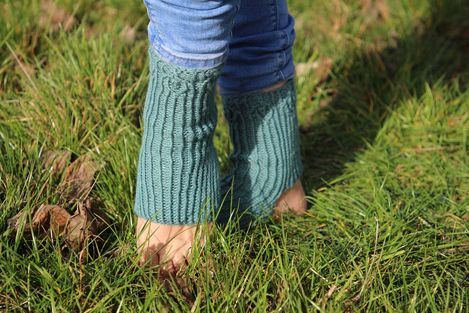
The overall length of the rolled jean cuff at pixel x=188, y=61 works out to 0.09 m.
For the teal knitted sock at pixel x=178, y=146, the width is 0.10 m.
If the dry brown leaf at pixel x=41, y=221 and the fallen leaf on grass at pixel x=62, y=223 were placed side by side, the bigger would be the fallen leaf on grass.
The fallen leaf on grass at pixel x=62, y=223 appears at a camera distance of 0.92 m.
